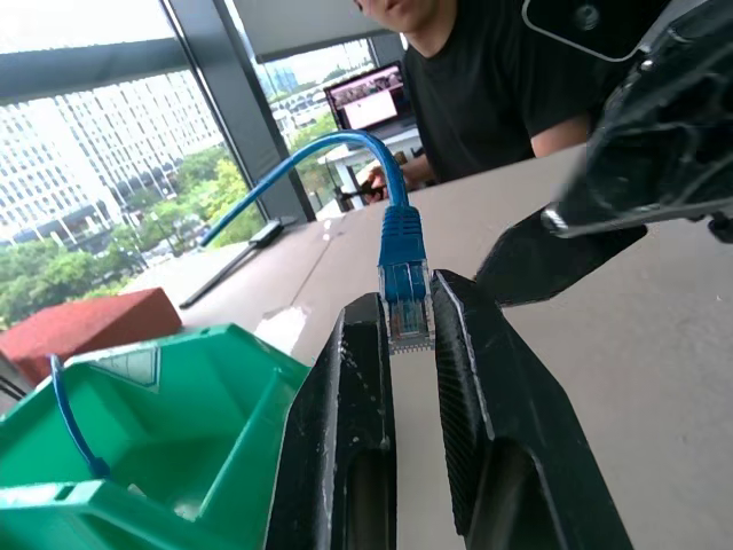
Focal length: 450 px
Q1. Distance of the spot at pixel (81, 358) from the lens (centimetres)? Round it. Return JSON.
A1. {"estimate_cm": 31}

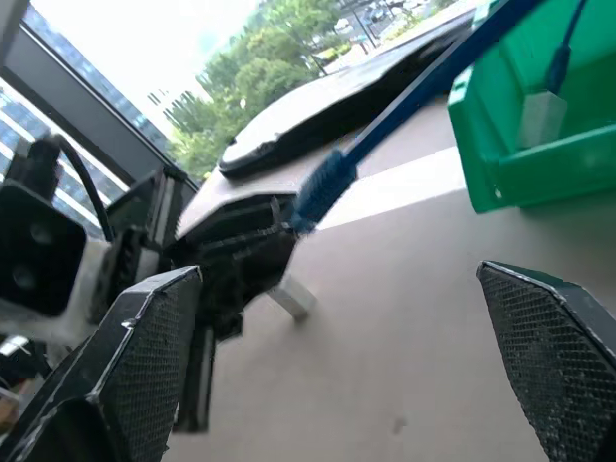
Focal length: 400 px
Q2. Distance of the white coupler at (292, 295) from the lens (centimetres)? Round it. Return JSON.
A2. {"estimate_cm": 30}

